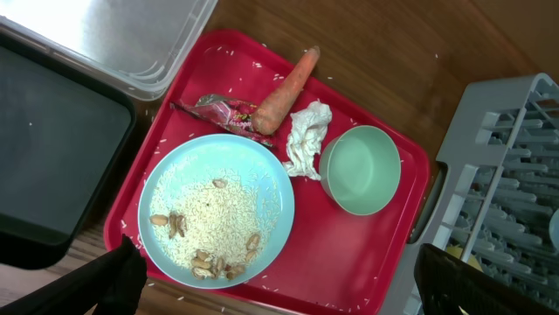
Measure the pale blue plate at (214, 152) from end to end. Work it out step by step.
Actual size ≈ 18.4 cm
Edges: (138, 211), (293, 211)
Size in pixels = 293 − 138 = 155 px
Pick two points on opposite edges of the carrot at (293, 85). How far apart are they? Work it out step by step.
Actual size ≈ 12.7 cm
Edges: (257, 131), (319, 53)
Size in pixels = √((319 − 257)² + (131 − 53)²) = 100 px
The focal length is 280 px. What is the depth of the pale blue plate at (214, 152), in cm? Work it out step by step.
Depth = focal length × actual size ÷ size in pixels = 280 × 18.4 ÷ 155 = 33.2 cm
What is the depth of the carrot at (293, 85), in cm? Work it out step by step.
Depth = focal length × actual size ÷ size in pixels = 280 × 12.7 ÷ 100 = 35.6 cm
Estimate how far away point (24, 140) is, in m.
0.28
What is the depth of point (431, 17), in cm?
46.8
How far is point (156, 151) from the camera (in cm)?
32.4
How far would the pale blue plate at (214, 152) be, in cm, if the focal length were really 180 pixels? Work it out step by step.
Depth = focal length × actual size ÷ size in pixels = 180 × 18.4 ÷ 155 = 21.4 cm
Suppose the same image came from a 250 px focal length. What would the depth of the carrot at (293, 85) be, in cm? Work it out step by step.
Depth = focal length × actual size ÷ size in pixels = 250 × 12.7 ÷ 100 = 31.8 cm
